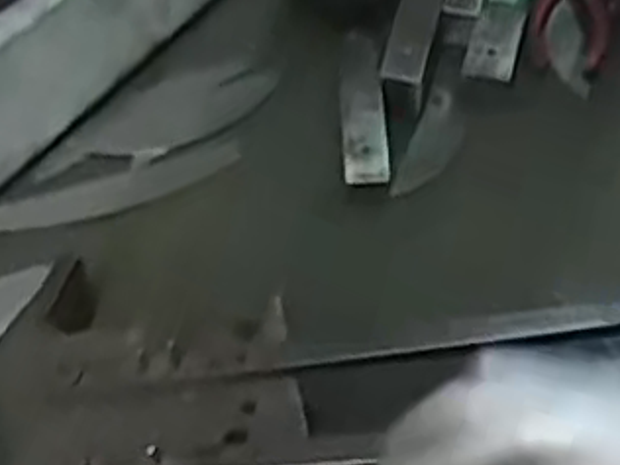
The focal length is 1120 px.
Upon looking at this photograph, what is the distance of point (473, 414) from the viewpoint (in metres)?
0.422

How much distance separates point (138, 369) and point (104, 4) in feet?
0.842

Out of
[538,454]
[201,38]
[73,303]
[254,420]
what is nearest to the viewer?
[538,454]

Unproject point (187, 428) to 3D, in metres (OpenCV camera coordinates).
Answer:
(-0.057, 0.092, 0.527)

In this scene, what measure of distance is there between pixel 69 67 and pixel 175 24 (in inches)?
3.83

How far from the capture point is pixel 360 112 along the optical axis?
668mm

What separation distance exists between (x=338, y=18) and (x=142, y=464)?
1.104 feet

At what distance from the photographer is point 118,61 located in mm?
735

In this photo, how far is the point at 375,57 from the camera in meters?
0.685

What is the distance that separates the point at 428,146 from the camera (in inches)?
27.90

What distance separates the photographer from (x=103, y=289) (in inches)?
23.54

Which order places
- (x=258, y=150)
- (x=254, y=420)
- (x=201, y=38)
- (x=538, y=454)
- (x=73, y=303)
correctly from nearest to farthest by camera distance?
(x=538, y=454)
(x=254, y=420)
(x=73, y=303)
(x=258, y=150)
(x=201, y=38)

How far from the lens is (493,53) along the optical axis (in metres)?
0.711

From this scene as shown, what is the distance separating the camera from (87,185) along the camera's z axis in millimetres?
679

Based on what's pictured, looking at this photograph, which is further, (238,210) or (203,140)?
(203,140)

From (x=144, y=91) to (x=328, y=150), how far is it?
0.558 ft

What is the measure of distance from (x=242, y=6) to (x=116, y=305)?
10.33 inches

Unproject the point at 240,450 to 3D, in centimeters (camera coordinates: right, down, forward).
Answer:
(-3.1, 9.8, 50.6)

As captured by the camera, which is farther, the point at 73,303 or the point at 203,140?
the point at 203,140

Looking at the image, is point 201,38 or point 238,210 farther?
point 201,38

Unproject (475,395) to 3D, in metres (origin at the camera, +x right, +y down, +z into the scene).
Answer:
(0.064, 0.063, 0.430)

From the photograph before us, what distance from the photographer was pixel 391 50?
682 mm

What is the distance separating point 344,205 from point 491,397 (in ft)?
0.790
